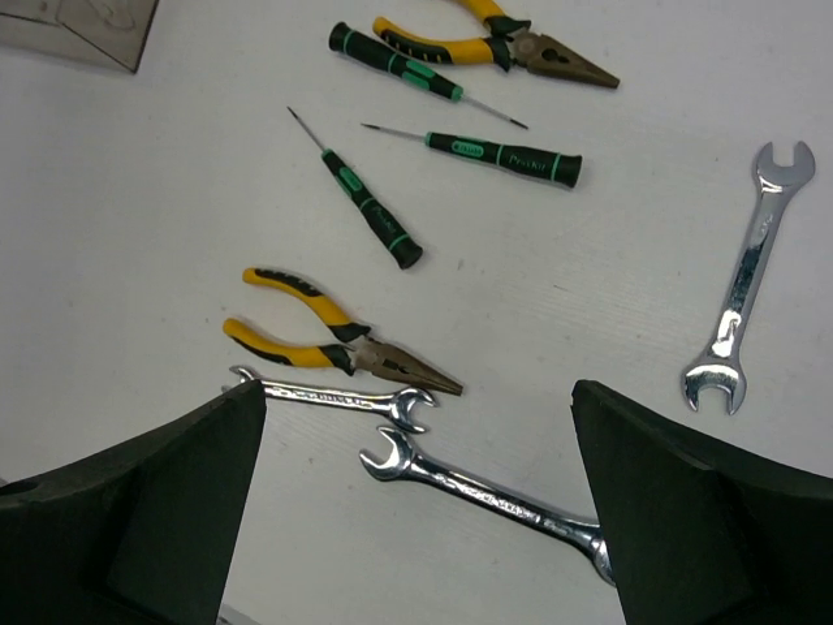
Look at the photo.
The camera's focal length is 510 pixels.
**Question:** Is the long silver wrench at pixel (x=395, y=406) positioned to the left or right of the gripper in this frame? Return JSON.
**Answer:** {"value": "left"}

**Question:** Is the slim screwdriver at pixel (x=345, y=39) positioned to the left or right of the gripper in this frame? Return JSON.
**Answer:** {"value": "left"}

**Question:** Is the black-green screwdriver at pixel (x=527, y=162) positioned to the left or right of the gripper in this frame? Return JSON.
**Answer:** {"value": "right"}

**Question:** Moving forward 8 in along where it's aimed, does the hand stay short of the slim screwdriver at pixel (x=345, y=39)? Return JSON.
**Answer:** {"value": true}

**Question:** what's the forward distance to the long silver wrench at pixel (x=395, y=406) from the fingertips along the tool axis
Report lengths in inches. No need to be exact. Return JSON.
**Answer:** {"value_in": 4}

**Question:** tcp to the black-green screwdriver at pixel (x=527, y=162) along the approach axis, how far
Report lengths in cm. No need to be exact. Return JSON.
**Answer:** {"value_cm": 19}

